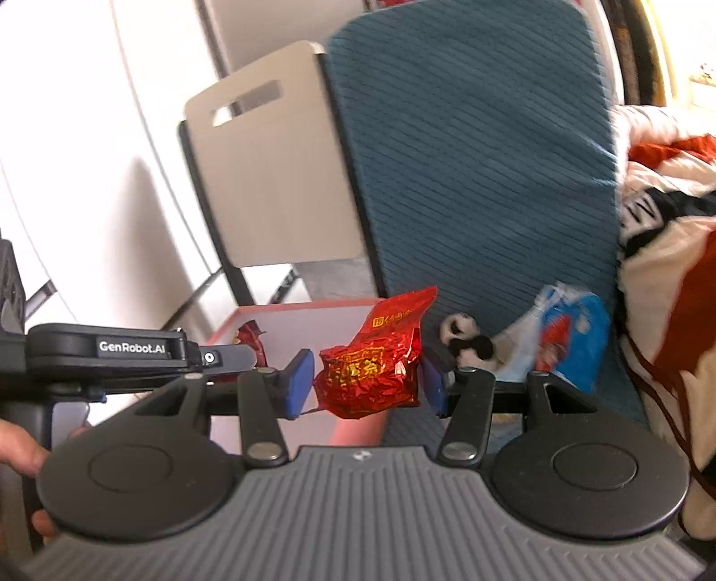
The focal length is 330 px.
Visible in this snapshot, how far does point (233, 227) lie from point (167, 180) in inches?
10.15

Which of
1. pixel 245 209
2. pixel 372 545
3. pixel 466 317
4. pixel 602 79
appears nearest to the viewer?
pixel 372 545

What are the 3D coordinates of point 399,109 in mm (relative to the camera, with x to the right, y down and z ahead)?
(40, -209, 375)

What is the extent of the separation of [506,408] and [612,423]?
3.5 cm

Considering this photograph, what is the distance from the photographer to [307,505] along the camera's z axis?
0.138 feet

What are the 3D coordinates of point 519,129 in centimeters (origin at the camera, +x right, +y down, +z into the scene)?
(18.4, -17.8, 34.2)

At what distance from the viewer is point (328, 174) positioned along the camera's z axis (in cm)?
46.1

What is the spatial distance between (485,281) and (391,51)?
1.098 feet

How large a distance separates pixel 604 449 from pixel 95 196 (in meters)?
0.74

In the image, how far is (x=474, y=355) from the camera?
0.42 meters

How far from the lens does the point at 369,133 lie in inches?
15.70

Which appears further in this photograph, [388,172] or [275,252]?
[275,252]

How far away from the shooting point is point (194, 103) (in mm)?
475

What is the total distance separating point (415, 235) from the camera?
0.45 m

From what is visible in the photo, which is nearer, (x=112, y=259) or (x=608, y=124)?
(x=608, y=124)

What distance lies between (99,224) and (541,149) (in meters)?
0.75

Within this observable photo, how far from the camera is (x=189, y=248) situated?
0.71 metres

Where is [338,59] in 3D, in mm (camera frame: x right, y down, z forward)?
(-38, -280, 359)

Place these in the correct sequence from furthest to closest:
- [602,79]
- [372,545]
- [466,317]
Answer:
[466,317] → [602,79] → [372,545]

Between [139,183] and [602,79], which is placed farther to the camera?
[139,183]

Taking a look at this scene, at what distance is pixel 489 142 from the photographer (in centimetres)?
36.1

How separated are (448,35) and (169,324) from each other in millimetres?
742

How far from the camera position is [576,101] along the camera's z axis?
30.1cm
